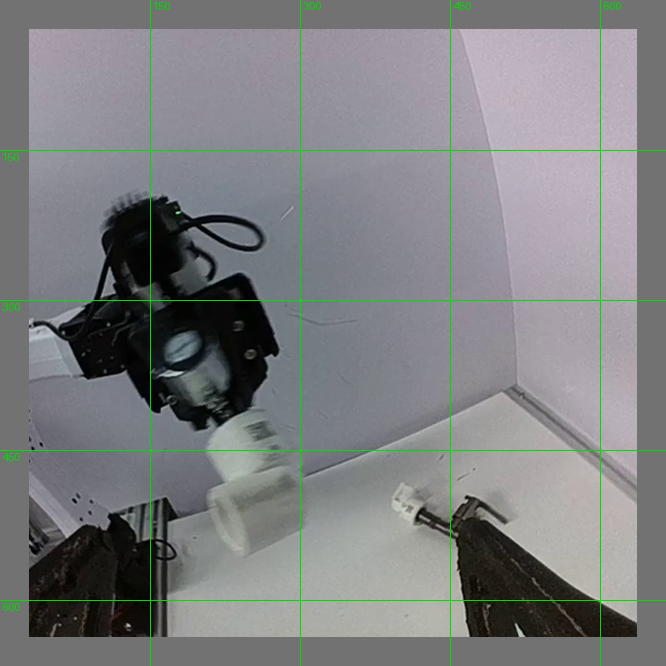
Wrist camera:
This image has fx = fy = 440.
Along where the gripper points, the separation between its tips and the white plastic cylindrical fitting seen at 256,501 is 2.3 inches.
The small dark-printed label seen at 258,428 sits 4.0 inches from the gripper's fingertips.
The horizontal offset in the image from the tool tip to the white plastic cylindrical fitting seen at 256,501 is 0.5 inches to the left.
